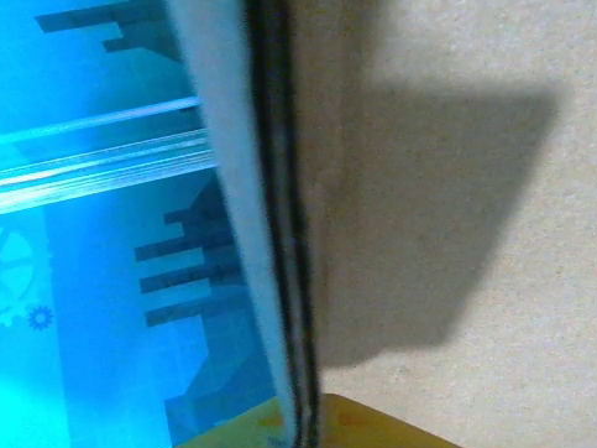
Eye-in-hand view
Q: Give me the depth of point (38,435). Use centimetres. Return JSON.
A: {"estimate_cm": 54.3}
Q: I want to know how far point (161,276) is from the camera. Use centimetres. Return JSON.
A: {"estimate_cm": 61.3}
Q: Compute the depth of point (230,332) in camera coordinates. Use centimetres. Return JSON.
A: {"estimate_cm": 59.0}
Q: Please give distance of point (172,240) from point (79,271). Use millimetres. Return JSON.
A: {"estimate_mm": 121}
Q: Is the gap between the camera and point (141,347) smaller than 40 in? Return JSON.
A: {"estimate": true}
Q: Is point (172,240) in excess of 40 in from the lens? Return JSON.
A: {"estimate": false}
